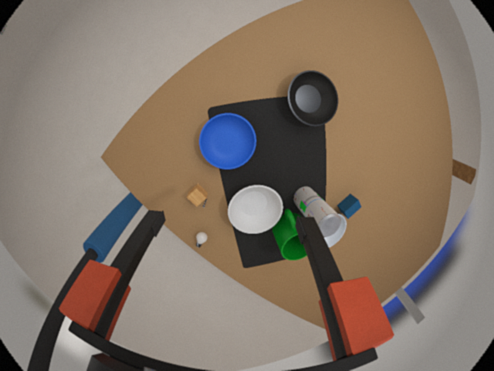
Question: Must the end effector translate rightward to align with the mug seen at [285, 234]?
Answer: yes

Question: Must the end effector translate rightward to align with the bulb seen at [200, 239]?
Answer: no

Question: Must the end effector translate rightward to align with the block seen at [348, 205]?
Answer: yes

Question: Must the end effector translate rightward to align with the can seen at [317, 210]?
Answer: yes

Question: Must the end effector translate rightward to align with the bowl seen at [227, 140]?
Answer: no

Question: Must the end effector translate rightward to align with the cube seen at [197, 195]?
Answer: no

